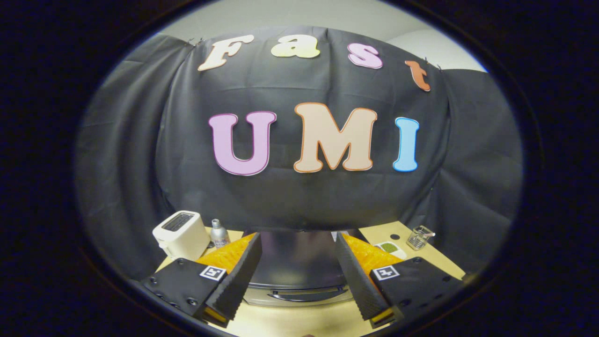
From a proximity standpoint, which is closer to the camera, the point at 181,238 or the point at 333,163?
the point at 181,238

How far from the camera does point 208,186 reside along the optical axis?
629mm

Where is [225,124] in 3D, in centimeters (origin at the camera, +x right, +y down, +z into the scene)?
(-33.0, -24.3, 56.3)

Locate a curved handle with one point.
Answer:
(304, 296)

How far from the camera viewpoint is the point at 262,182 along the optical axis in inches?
25.27

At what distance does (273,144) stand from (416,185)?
795 mm

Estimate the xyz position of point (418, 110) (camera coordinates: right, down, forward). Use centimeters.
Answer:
(63.1, -40.4, 58.9)

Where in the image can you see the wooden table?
(285, 320)

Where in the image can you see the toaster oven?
(295, 262)

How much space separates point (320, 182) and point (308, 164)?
0.336ft

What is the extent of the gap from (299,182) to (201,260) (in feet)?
1.901

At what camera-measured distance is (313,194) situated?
2.189 ft

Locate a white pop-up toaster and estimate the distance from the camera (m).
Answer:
(180, 234), 0.315 m

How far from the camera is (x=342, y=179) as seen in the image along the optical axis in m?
0.658

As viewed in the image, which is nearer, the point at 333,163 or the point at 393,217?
the point at 333,163

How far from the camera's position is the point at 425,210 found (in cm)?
80.1

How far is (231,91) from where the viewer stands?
1.713 feet

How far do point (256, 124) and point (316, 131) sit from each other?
0.797ft

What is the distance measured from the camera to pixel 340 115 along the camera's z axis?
580mm

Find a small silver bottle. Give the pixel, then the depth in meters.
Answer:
(218,233), 0.392 meters

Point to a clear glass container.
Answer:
[420,237]

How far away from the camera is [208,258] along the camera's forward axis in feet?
0.259

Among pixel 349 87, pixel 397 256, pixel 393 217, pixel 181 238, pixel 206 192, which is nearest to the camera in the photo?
pixel 181 238
